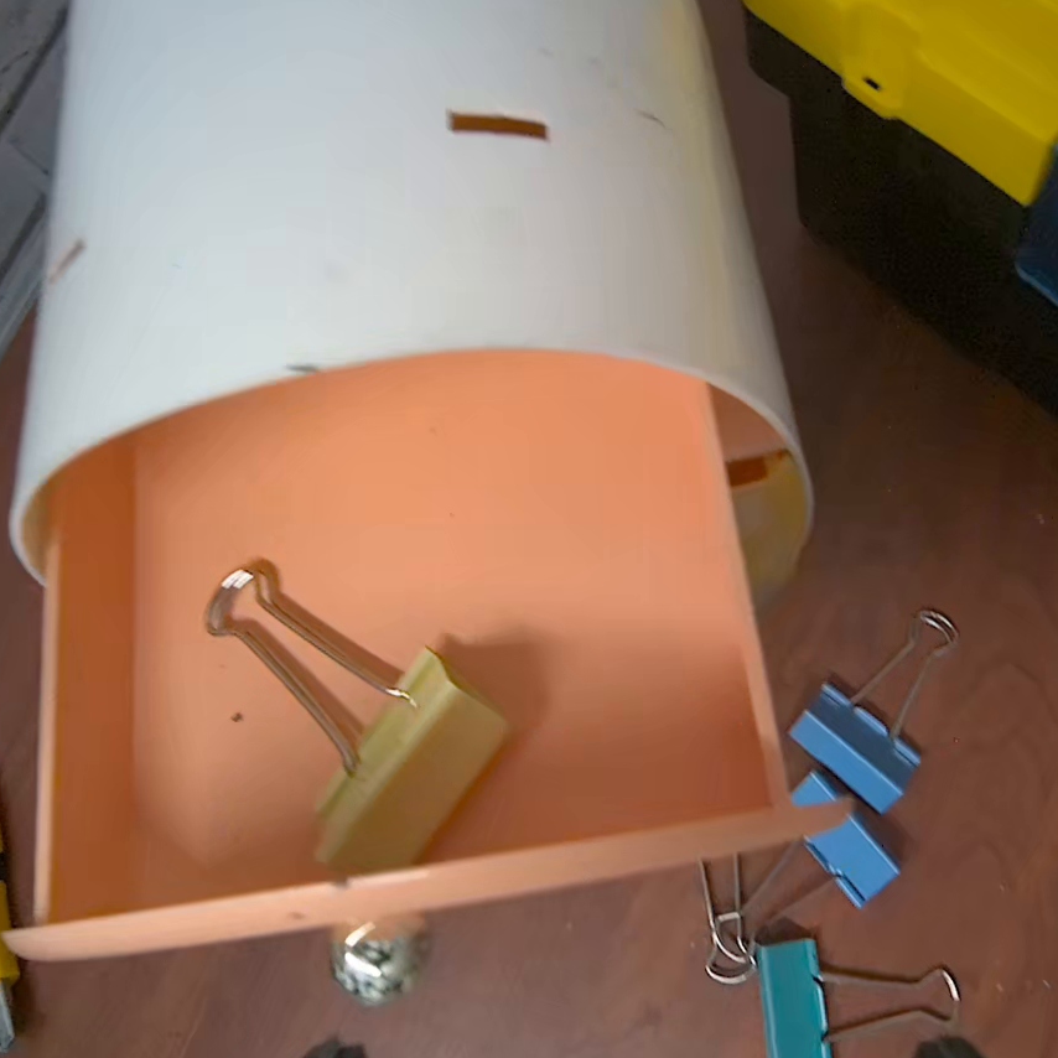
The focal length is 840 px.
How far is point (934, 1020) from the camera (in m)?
0.345
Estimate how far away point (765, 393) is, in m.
0.202
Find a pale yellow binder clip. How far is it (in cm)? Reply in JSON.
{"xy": [423, 753], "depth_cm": 20.6}
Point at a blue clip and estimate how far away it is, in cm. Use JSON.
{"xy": [860, 748], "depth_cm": 36.0}
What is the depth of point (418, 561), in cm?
23.2
